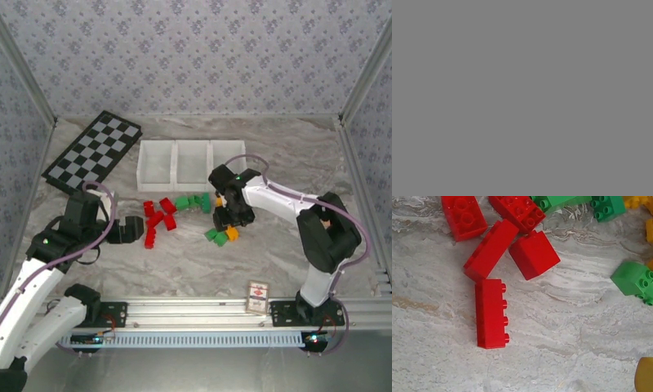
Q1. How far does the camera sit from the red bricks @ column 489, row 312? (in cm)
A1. ~23.6cm

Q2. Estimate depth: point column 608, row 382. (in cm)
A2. ~31.3cm

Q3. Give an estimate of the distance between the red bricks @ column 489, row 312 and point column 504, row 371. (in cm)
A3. ~7.0cm

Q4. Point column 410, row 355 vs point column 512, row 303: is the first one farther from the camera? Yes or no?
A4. No

